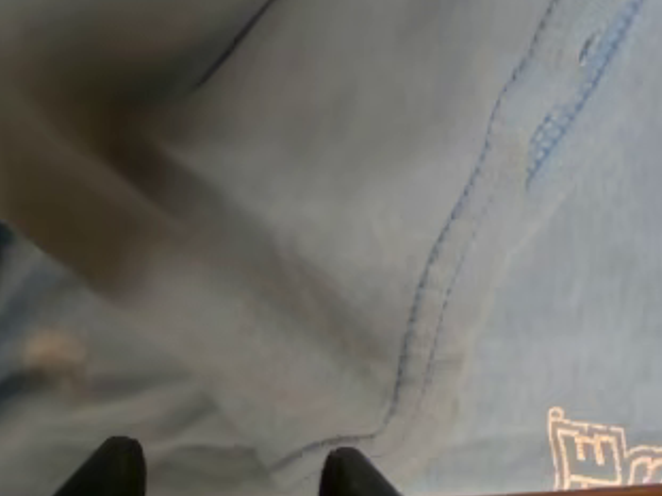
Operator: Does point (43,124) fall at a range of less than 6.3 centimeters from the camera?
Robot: no
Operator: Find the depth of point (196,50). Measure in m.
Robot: It's about 0.134 meters away.
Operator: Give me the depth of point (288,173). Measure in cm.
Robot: The depth is 14.0 centimeters.
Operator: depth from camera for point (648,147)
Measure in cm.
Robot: It's 15.5 centimeters away.
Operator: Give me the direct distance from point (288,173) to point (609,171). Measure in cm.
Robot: It's about 6.9 centimeters.
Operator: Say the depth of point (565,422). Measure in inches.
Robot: It's roughly 6.8 inches from the lens.
